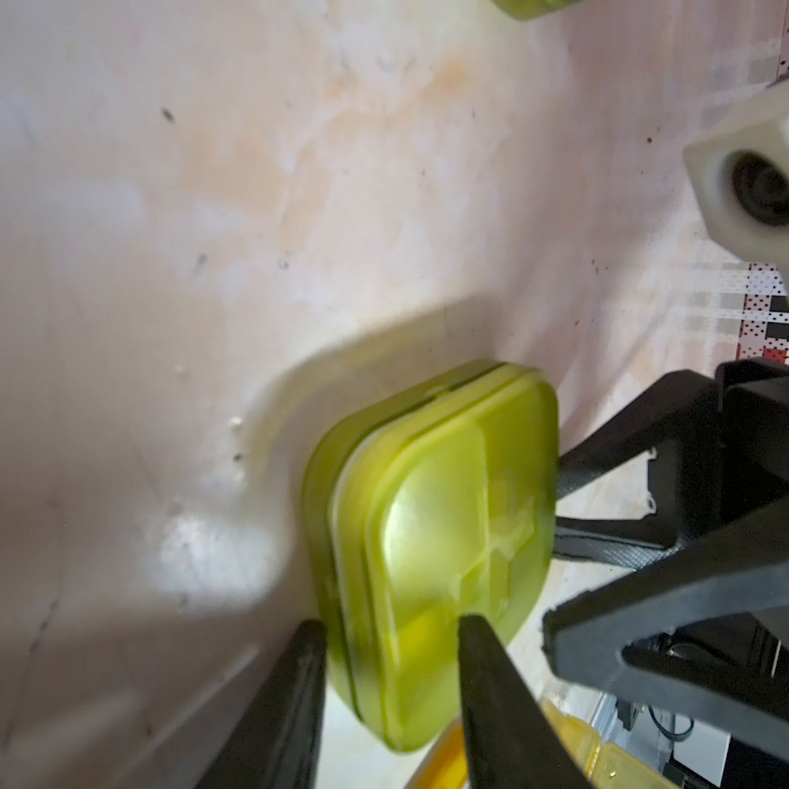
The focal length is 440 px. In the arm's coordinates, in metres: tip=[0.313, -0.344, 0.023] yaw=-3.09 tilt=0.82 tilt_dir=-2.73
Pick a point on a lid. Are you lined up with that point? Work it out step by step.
Lid: at (440, 539)
Spot straight below the gripper: (387, 640)
Error right in the picture: about 0.007 m
Error up in the picture: about 0.023 m
Picture right, in the arm's axes = (cos(yaw), sin(yaw)) = (cos(-3.09), sin(-3.09)) = (-0.999, -0.052)
Picture up, in the arm's axes = (-sin(yaw), cos(yaw)) = (0.052, -0.999)
Move = error right * picture right + error up * picture up = 0.007 * (-0.999, -0.052) + 0.023 * (0.052, -0.999) = (-0.006, -0.023) m
Goal = tip + move = (0.313, -0.344) + (-0.006, -0.023) = (0.307, -0.367) m
Length of the move = sqrt((-0.006)^2 + (-0.023)^2) = 0.024 m
Lined up (within 0.02 m)? 0.024 >= 0.02, so no
